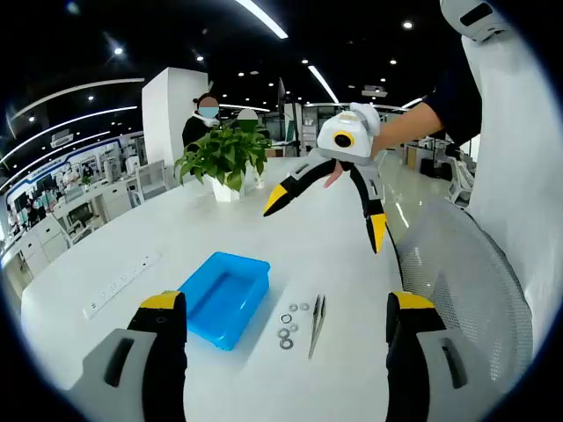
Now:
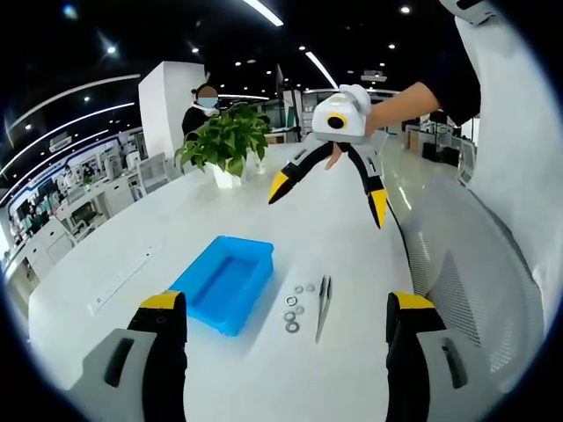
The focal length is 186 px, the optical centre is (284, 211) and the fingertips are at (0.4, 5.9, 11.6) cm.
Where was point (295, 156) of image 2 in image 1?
[295, 171]
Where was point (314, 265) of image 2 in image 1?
[309, 284]
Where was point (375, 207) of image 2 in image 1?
[373, 231]
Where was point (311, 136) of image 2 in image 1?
[315, 152]
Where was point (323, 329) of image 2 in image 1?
[316, 346]
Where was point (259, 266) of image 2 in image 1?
[256, 284]
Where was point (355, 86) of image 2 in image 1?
[366, 105]
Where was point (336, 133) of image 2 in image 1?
[342, 151]
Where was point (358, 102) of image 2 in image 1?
[367, 122]
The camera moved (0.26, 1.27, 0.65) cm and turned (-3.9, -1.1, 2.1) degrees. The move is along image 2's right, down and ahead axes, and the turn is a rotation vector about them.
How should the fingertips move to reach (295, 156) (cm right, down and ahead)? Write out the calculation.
Same point in image 1: (295, 171)
Lens distortion: small
With the camera's turn undone = (295, 171) rotated by (3.9, 1.1, -2.1) degrees = (297, 157)
Disparity in x = 297 − 295 = 2 px, too small to triangulate
Depth ≈ 27.6 cm
Right of the camera ≈ 1.6 cm
Down from the camera ≈ -8.4 cm
Offset = (right, down, depth) − fingertips = (1.6, -8.4, 27.6) − (0.4, 5.9, 11.6) = (1.2, -14.3, 16.0) cm
If I closed now, would that point be between the fingertips? no
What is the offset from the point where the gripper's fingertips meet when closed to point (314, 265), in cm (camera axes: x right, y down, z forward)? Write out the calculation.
Same point in image 1: (309, 284)
Lens distortion: small
With the camera's turn undone = (309, 284) rotated by (3.9, 1.1, -2.1) degrees = (314, 269)
Disparity in y = 269 − 265 = 4 px, too small to triangulate
Depth ≈ 32.8 cm
Right of the camera ≈ 5.4 cm
Down from the camera ≈ 9.8 cm
Offset = (right, down, depth) − fingertips = (5.4, 9.8, 32.8) − (0.4, 5.9, 11.6) = (5.0, 3.9, 21.2) cm
If I closed now, would that point be between the fingertips? no
